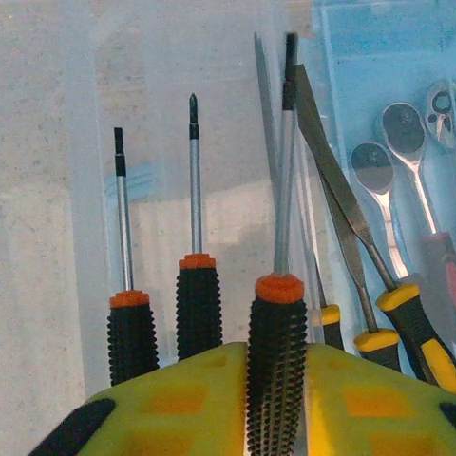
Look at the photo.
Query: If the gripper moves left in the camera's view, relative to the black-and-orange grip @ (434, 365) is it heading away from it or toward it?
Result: away from it
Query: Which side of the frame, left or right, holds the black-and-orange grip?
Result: right
